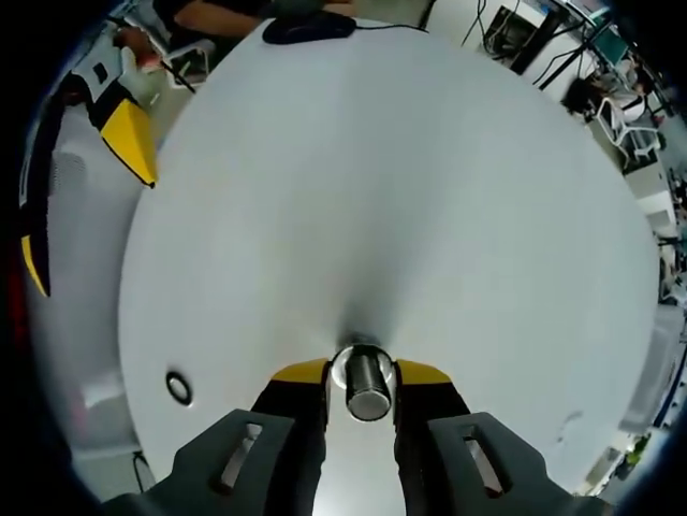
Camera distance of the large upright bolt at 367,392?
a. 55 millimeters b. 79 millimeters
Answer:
b. 79 millimeters
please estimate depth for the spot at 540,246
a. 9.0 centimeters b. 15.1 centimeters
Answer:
b. 15.1 centimeters
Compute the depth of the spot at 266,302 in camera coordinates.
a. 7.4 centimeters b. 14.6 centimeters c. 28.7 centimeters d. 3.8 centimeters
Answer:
b. 14.6 centimeters
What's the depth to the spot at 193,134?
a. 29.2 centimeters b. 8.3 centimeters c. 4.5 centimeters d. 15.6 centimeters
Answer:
d. 15.6 centimeters
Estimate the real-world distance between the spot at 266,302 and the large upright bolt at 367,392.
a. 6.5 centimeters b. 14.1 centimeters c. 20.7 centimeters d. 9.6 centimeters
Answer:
d. 9.6 centimeters
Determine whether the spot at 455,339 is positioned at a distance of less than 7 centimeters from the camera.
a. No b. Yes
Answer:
a. No
